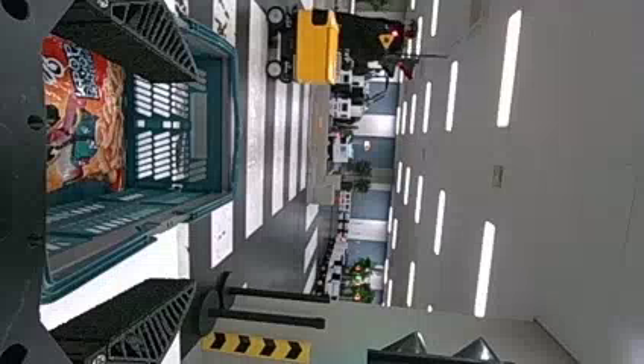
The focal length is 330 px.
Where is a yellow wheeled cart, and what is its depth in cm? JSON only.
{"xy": [304, 29], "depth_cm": 335.7}
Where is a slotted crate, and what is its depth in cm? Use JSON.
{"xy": [181, 161], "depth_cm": 45.1}
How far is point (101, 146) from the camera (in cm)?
34.7
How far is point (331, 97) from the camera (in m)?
8.985
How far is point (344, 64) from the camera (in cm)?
866.9
